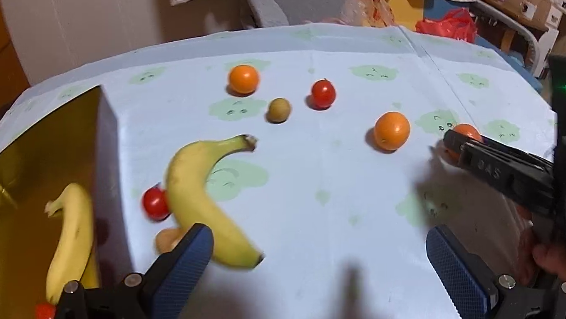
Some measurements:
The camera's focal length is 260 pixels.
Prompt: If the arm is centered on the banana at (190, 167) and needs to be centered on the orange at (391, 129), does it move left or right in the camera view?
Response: right

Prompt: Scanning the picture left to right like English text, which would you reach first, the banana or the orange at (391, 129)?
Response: the banana

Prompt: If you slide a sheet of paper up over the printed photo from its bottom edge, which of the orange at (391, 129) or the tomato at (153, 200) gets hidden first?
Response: the tomato

